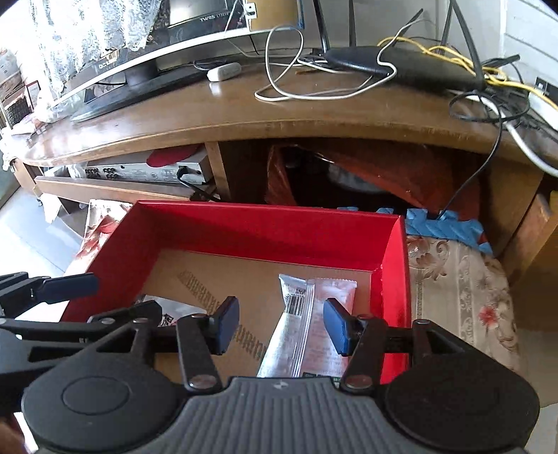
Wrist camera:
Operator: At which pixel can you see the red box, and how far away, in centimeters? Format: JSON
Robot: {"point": [264, 230], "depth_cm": 25}
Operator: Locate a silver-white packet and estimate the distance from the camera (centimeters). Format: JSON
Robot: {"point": [306, 325], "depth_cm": 20}
